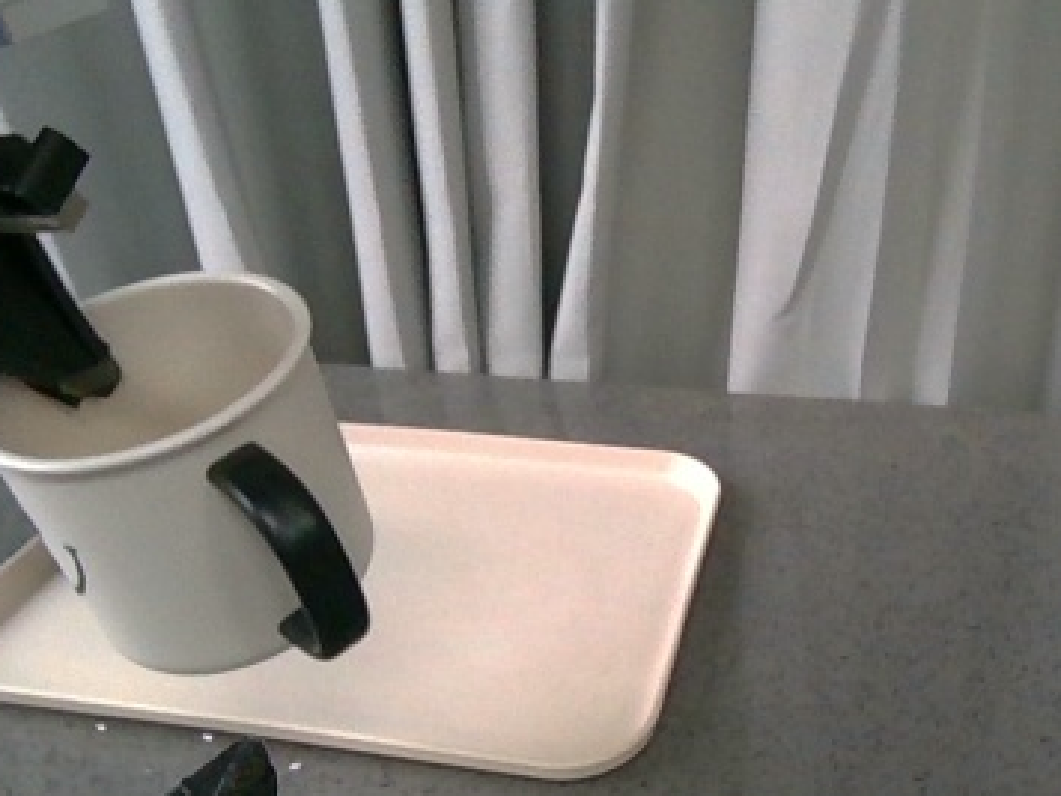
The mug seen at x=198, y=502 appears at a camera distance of 337mm.
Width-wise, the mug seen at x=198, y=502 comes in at 93mm.
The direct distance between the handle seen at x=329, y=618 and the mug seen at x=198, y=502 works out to 52mm.
